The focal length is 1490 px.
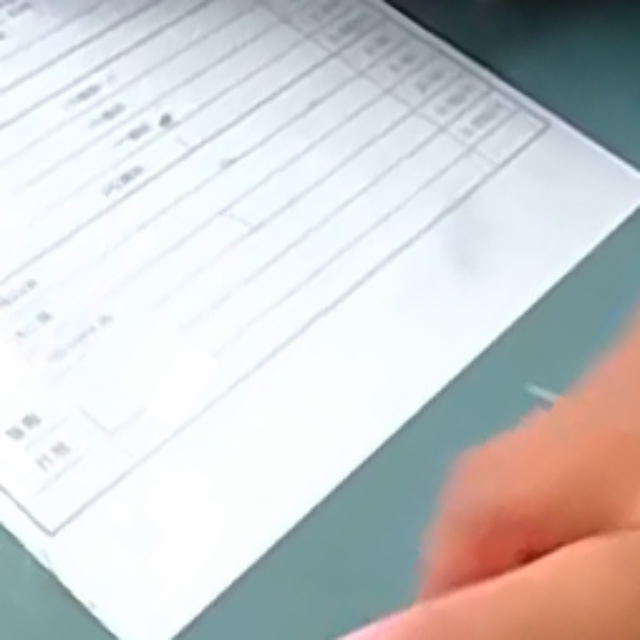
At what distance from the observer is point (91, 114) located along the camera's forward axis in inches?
16.45

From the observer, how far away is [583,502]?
226 millimetres

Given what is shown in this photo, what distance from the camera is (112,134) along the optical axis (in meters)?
0.414

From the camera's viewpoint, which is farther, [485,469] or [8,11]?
[8,11]

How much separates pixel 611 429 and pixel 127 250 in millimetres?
186

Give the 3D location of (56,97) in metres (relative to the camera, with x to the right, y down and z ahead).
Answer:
(-0.075, -0.064, 0.419)

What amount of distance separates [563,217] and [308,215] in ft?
0.233

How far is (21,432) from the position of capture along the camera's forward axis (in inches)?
13.69

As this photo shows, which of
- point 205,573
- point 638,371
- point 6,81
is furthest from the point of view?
point 6,81

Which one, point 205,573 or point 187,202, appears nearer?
point 205,573

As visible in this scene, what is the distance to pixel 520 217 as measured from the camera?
417mm

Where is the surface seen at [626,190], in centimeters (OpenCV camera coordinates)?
(8.7, -3.7, 43.5)

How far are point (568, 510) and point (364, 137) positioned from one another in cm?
22.0

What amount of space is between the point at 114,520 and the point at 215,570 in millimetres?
25

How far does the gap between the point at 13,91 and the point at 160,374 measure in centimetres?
10.4

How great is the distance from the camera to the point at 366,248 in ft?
1.328

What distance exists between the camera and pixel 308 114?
1.420 ft

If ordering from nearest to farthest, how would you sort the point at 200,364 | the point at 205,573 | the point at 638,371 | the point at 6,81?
the point at 638,371, the point at 205,573, the point at 200,364, the point at 6,81

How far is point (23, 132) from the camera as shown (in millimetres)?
409

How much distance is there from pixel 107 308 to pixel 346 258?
6.9cm

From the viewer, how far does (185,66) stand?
17.00 inches

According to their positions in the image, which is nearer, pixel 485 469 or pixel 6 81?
pixel 485 469

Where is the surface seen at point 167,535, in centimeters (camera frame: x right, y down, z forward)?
(-3.4, 4.8, 34.0)
